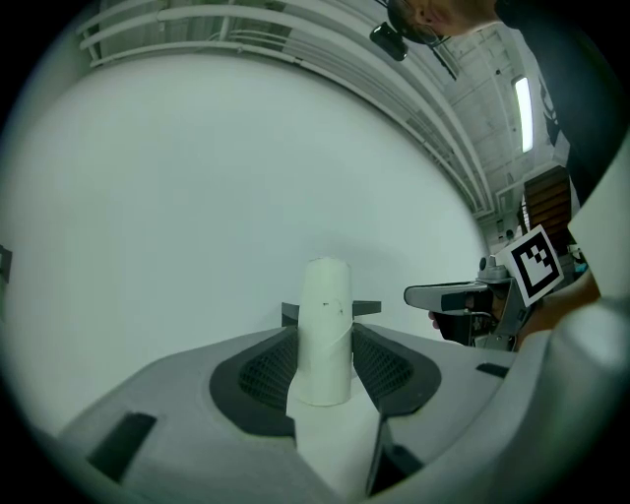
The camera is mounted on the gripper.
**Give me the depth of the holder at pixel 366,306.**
25.5 centimeters

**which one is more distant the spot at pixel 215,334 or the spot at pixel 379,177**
the spot at pixel 379,177

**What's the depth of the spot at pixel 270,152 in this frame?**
35.1 centimeters

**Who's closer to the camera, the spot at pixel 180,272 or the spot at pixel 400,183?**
the spot at pixel 180,272

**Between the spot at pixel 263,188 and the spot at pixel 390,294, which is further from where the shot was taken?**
the spot at pixel 390,294

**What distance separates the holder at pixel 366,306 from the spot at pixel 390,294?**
20.2 centimeters

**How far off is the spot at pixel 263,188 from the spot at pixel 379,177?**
48.6 centimeters

